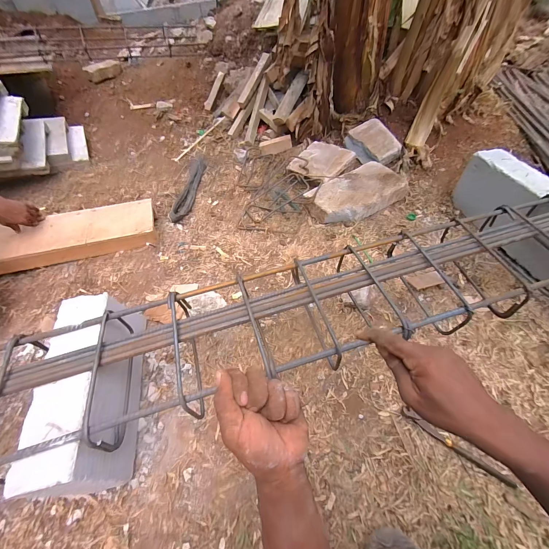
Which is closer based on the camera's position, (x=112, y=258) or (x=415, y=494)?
(x=415, y=494)

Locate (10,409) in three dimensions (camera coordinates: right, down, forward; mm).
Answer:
(-646, 331, 658)

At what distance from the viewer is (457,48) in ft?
3.193

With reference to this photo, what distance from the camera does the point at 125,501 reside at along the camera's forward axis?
54.3 centimetres

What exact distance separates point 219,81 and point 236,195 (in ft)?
3.274

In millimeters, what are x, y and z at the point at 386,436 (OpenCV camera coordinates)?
(246, 356, 594)

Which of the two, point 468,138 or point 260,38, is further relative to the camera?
point 260,38

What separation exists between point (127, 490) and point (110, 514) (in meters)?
0.043

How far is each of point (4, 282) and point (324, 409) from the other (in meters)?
1.129

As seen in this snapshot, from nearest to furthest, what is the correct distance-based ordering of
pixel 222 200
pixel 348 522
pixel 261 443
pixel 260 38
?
pixel 261 443 → pixel 348 522 → pixel 222 200 → pixel 260 38

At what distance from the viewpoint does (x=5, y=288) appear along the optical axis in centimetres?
90.7

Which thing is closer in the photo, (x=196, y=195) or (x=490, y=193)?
(x=490, y=193)

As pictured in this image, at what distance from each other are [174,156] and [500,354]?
5.138ft

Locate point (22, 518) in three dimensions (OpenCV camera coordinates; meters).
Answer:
(-0.500, 0.484, 0.535)

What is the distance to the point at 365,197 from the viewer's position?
990mm

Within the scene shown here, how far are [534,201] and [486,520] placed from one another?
78.3 centimetres

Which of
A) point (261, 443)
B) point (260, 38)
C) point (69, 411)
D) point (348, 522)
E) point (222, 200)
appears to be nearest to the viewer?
point (261, 443)

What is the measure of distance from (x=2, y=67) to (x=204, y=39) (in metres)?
1.280

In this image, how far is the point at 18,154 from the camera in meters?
1.166

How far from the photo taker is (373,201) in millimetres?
995

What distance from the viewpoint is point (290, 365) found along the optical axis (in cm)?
48.2

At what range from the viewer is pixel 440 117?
125.7 cm

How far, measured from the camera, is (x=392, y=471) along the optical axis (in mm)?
554
